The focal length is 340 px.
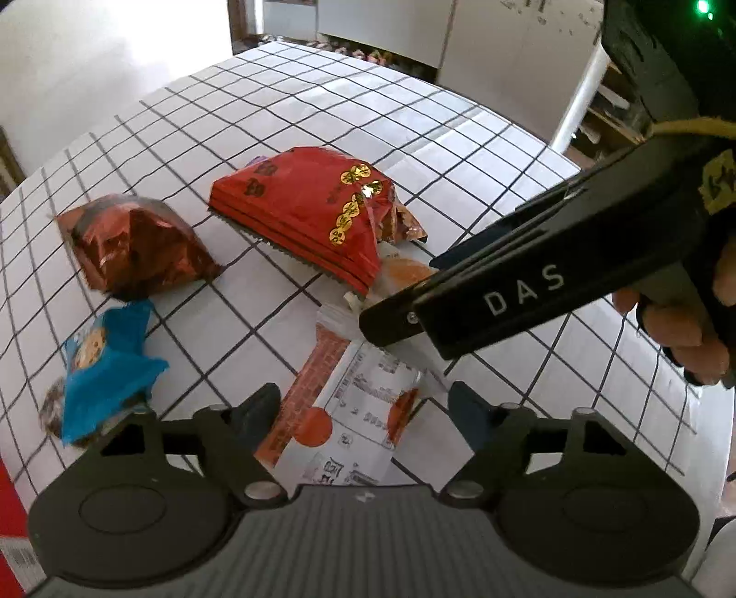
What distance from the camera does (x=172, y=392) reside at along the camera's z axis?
0.516 feet

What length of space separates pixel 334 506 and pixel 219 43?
4.102ft

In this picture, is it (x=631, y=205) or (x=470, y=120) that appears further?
(x=470, y=120)

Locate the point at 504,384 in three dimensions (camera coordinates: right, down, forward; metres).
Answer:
(0.077, 0.043, 0.175)

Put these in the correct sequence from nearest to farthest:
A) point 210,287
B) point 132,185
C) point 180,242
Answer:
point 180,242 < point 210,287 < point 132,185

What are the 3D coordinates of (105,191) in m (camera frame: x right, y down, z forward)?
(-0.224, -0.099, 0.225)

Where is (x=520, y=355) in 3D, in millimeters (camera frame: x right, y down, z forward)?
(91, 29, 184)

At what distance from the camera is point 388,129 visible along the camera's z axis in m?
0.281

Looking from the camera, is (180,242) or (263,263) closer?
(180,242)

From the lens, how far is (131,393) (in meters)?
0.121

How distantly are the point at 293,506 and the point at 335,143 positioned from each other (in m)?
0.271

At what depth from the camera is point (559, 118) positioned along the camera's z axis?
1.334 meters

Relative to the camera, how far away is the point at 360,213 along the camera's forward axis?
0.496ft

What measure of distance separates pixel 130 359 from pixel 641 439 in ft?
0.965

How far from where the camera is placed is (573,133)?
127.4 cm

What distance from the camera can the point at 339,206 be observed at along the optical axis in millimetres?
150

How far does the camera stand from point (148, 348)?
167 millimetres

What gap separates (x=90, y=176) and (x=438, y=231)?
319mm

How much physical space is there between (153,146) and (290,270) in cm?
21.0

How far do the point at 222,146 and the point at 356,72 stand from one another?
200mm

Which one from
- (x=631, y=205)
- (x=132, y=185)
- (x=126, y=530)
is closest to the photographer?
(x=126, y=530)

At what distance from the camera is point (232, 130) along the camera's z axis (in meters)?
0.268

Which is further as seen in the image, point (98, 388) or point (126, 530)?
point (98, 388)
